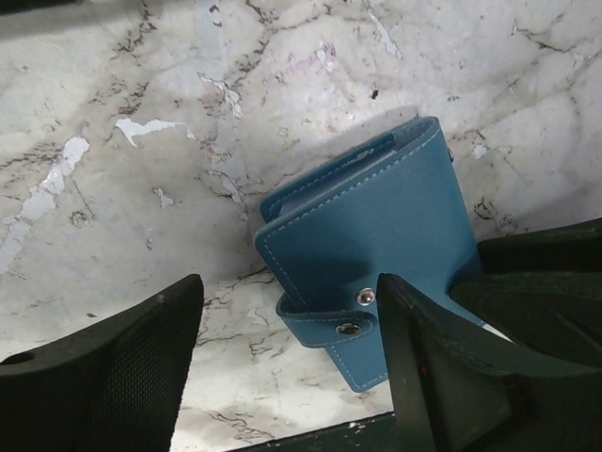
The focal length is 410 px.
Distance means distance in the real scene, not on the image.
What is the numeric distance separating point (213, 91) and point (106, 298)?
0.299 ft

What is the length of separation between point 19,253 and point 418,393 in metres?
0.141

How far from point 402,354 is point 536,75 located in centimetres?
12.3

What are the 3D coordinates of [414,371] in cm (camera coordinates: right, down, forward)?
(2.8, 3.5, 9.8)

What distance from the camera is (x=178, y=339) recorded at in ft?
0.388

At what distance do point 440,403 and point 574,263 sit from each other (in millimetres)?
115

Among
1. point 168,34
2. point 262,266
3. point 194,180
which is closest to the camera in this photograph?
point 168,34

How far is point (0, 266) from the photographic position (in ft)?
0.482

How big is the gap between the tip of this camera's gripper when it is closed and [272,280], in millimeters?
27

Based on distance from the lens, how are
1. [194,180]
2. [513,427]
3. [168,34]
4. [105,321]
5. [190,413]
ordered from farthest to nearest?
[190,413]
[194,180]
[168,34]
[105,321]
[513,427]

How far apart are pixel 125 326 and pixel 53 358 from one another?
0.021 m

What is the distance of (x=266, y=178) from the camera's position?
0.502 feet

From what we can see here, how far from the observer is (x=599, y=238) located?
0.149 metres

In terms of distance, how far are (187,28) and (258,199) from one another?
6.1 centimetres

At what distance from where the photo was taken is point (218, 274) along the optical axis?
167mm

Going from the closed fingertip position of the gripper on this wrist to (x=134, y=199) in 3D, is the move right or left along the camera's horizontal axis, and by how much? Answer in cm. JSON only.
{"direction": "left", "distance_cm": 5.5}

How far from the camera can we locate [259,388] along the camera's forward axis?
202mm

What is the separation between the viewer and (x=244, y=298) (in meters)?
0.175

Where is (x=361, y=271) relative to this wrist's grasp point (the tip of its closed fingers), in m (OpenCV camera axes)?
(0.027, -0.003, 0.007)

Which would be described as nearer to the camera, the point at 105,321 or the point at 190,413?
the point at 105,321

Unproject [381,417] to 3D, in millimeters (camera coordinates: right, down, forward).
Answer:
(47, 112, 234)

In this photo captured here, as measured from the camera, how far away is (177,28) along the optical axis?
0.411ft

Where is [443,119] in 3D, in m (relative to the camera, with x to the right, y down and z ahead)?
(0.055, -0.041, 0.157)

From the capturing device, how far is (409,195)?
14.7 centimetres

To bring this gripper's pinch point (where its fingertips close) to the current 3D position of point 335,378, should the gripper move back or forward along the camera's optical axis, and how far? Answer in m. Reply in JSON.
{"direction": "forward", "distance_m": 0.061}

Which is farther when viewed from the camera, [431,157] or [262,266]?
[262,266]

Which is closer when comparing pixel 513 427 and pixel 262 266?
pixel 513 427
